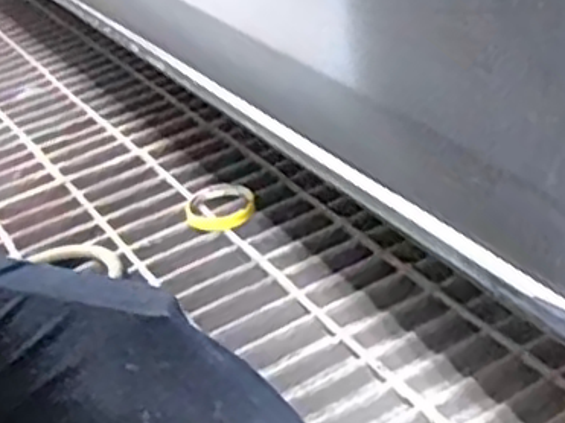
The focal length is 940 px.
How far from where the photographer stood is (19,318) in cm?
45.2

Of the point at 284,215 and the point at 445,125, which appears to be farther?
the point at 284,215

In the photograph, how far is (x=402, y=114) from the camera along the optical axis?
1.615 ft

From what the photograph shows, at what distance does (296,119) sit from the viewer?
63.2cm

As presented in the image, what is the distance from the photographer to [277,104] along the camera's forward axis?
2.117 ft

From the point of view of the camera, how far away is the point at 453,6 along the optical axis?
1.377ft

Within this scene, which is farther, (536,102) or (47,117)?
(47,117)

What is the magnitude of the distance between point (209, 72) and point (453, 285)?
353mm

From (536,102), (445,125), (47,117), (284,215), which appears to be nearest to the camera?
(536,102)

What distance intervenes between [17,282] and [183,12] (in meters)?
0.285

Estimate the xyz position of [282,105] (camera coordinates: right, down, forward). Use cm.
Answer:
(0.0, -7.2, 63.6)

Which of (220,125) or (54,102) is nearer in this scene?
(220,125)

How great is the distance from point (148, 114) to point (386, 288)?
21.26 inches

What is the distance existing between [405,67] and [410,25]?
26 mm

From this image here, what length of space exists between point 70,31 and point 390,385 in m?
0.982

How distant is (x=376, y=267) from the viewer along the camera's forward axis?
0.984 meters

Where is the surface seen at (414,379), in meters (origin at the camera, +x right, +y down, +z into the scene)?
(0.116, 0.148, 0.835)

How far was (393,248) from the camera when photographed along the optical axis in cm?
99.2

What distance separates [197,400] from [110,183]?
76.3 cm

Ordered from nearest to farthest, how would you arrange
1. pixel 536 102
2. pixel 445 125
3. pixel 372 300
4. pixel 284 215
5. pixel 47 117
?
pixel 536 102 → pixel 445 125 → pixel 372 300 → pixel 284 215 → pixel 47 117

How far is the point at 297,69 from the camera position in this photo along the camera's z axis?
22.39 inches

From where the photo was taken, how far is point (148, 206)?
112.7 centimetres

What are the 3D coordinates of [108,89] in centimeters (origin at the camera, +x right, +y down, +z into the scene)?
(-26.7, -18.9, 142.6)
